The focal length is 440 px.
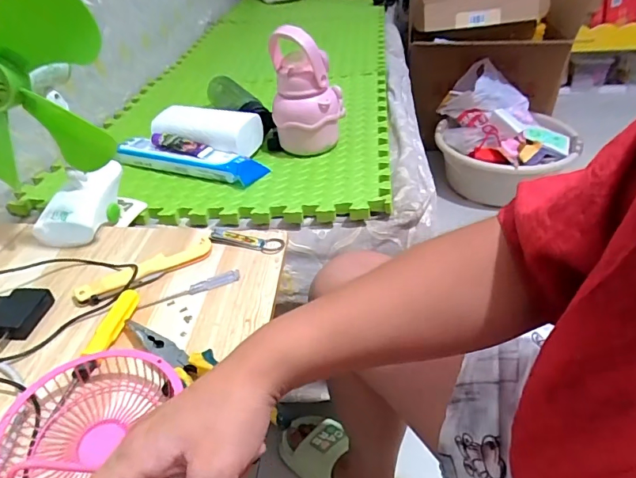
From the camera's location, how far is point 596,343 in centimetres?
23.8

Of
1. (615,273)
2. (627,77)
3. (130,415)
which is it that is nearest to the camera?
(615,273)

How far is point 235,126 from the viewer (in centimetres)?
78.6

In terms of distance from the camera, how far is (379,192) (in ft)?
2.124

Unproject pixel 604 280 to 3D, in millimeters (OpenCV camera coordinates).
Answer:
(145, 21, 222)

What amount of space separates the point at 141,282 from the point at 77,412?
0.513ft

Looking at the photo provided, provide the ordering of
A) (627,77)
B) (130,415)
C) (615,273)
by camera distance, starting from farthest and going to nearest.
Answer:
1. (627,77)
2. (130,415)
3. (615,273)

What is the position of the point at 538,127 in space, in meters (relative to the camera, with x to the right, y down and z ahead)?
(0.686, -0.349, 1.370)

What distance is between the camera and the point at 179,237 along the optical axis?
53.8 cm

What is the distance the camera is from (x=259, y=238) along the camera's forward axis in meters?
0.554

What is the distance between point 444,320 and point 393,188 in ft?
1.369

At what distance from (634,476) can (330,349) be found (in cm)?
17.4

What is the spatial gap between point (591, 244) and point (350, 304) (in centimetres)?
13.9

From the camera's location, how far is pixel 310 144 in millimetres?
795

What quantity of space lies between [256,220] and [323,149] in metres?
0.230

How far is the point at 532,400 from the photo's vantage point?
279mm

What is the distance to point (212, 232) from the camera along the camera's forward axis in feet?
1.824

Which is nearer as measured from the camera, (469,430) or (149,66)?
(469,430)

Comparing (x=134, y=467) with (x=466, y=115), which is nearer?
(x=134, y=467)

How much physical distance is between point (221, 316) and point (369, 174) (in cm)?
36.0

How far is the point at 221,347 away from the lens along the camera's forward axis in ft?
1.385

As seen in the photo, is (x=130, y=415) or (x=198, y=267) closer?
(x=130, y=415)

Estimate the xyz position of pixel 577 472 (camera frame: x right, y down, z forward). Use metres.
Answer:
(0.153, 0.138, 0.260)
